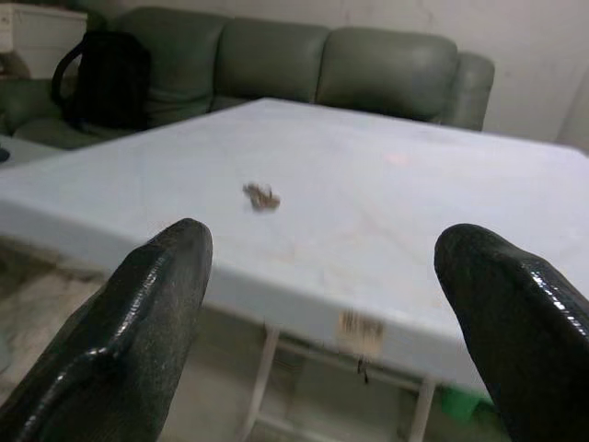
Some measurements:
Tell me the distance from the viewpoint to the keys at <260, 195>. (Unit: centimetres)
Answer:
39.5cm
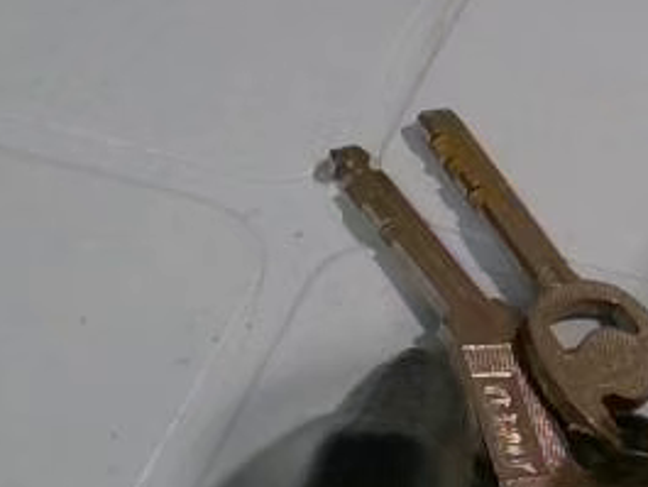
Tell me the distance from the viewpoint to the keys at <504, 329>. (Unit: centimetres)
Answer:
12.0cm
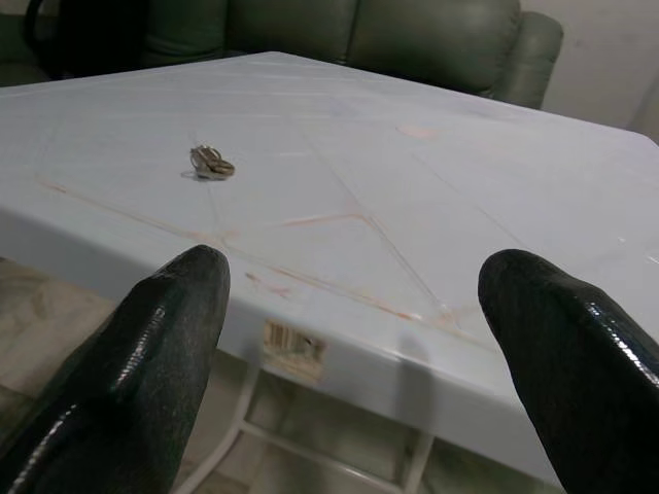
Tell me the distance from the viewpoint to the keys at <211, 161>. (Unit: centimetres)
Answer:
31.8cm
